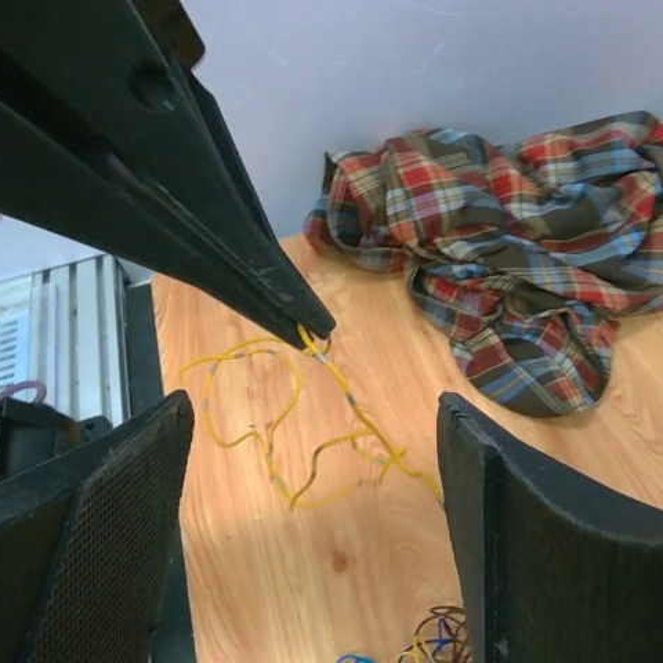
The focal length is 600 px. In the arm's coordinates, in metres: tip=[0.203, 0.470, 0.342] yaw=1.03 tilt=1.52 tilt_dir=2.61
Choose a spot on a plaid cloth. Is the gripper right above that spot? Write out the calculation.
Plaid cloth: at (562, 231)
Spot straight below the gripper: (369, 645)
Error right in the image ≈ 0.181 m
Error up in the image ≈ 0.312 m
Image right, in the arm's axes = (cos(yaw), sin(yaw)) = (cos(1.03), sin(1.03)) = (0.515, 0.857)
Image up, in the arm's axes = (-sin(yaw), cos(yaw)) = (-0.857, 0.515)
Move = error right * image right + error up * image up = 0.181 * (0.515, 0.857) + 0.312 * (-0.857, 0.515) = (-0.174, 0.316) m
Goal = tip + move = (0.203, 0.470) + (-0.174, 0.316) = (0.029, 0.786) m
Distance to move = sqrt((-0.174)^2 + 0.316^2) = 0.361 m
Lined up (within 0.02 m)? 0.361 >= 0.02, so no
